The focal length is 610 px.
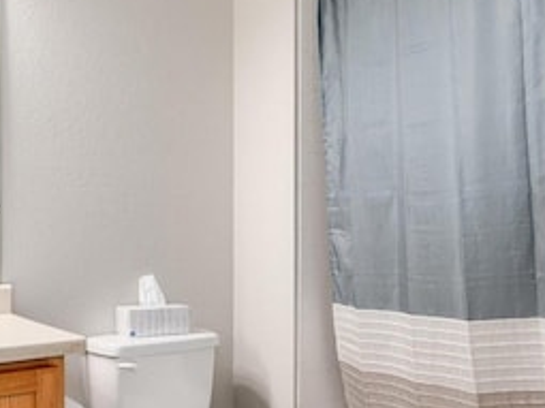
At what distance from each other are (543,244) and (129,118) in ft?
4.27

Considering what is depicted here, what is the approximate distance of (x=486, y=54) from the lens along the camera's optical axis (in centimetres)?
185

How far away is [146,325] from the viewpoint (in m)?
1.85

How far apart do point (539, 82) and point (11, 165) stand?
147 centimetres

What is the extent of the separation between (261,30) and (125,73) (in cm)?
55

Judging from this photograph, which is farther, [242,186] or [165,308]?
[242,186]

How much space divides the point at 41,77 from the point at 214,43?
2.34 feet

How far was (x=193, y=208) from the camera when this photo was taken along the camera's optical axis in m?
2.23

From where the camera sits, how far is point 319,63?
2.26 m

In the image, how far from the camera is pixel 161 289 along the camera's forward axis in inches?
82.4

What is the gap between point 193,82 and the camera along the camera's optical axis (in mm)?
2267

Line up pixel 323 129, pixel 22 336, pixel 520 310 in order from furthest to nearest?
pixel 323 129 > pixel 520 310 > pixel 22 336

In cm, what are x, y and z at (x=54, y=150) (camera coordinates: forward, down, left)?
(188, -16, 69)

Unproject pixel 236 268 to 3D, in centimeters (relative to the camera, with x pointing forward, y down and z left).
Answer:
(232, 25, 15)

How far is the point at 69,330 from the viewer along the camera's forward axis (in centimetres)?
185

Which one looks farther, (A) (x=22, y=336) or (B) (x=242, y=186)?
(B) (x=242, y=186)

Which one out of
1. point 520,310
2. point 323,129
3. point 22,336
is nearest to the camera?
point 22,336

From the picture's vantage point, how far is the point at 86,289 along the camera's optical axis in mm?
1904

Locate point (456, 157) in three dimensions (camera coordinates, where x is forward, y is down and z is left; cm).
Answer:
(187, -12, -51)

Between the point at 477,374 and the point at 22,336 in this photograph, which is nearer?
the point at 22,336

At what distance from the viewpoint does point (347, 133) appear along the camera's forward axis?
214 cm

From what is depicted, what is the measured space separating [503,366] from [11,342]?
131 cm

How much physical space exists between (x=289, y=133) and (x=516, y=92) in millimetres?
713
